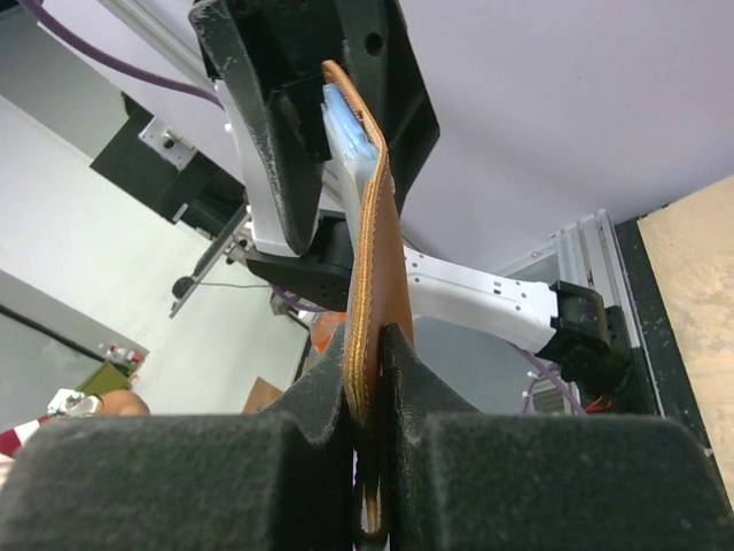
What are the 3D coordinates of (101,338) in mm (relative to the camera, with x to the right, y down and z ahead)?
(-1474, 305, 2407)

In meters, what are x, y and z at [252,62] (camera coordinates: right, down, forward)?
(-0.057, -0.103, 0.210)

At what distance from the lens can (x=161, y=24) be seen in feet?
1.989

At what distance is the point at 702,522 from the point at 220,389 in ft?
9.489

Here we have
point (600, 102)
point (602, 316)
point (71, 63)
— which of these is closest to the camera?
point (602, 316)

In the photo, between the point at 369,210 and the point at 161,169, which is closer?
the point at 369,210

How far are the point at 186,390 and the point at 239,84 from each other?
2.648 meters

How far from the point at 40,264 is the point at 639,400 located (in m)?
2.714

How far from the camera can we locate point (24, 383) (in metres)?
2.206

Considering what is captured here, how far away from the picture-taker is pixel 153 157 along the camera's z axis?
107.4 centimetres

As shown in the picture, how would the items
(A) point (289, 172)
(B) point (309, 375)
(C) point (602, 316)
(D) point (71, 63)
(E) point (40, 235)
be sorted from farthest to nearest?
(D) point (71, 63)
(E) point (40, 235)
(C) point (602, 316)
(A) point (289, 172)
(B) point (309, 375)

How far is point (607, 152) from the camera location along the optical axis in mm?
646

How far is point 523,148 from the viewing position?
67.4 cm

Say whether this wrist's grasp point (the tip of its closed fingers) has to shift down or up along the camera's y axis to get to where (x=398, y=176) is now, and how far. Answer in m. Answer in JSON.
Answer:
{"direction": "up", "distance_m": 0.067}

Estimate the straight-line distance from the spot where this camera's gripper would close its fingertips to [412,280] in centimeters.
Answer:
31.3

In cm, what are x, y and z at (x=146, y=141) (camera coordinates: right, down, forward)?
(-54.1, -33.1, 105.7)

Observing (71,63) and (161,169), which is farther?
(71,63)

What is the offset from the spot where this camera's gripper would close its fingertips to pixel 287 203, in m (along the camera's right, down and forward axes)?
(-0.040, -0.053, 0.063)

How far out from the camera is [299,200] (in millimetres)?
223

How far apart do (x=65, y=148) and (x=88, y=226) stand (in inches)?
20.12

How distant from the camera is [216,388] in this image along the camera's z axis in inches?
105.38

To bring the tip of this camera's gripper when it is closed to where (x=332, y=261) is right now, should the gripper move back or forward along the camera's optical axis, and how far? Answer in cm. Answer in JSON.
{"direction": "forward", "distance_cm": 30.0}

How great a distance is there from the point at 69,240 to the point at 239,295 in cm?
101.9

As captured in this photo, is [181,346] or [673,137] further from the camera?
[181,346]

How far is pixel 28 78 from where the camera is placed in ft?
8.330

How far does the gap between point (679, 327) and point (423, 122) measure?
0.466 meters

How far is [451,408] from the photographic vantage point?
0.079m
